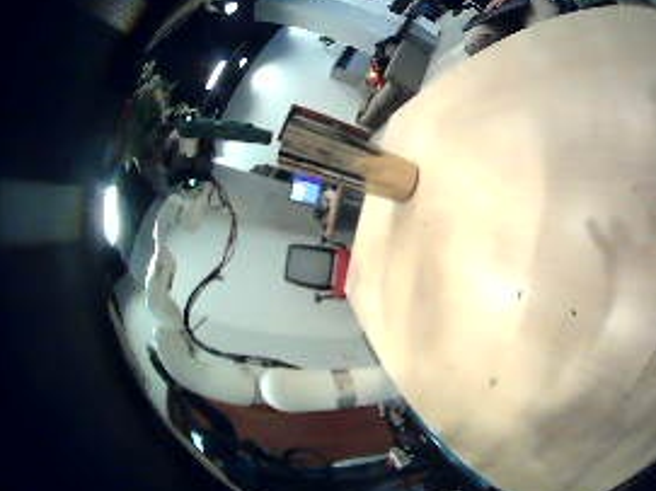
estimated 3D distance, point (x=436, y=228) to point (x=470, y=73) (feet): 1.1
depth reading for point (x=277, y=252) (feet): 8.0
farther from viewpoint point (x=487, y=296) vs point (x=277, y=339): point (x=277, y=339)
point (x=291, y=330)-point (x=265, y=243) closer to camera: point (x=291, y=330)
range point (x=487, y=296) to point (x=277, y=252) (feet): 8.0
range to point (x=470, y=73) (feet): 0.6
